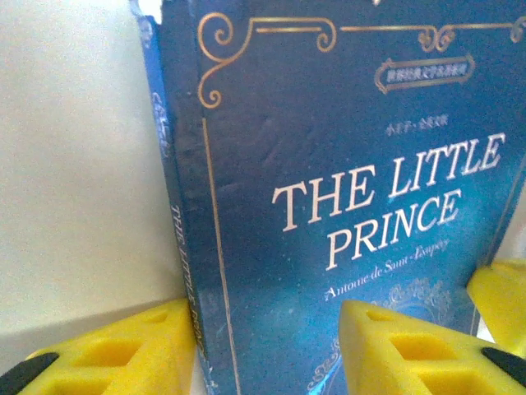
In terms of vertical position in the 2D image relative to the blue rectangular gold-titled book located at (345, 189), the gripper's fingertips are further down.
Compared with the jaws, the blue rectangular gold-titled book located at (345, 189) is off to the right.
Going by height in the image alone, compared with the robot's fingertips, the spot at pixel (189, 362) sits lower.
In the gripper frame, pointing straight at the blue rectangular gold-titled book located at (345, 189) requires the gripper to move up.
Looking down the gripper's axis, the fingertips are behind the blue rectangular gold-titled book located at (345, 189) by 12 millimeters.
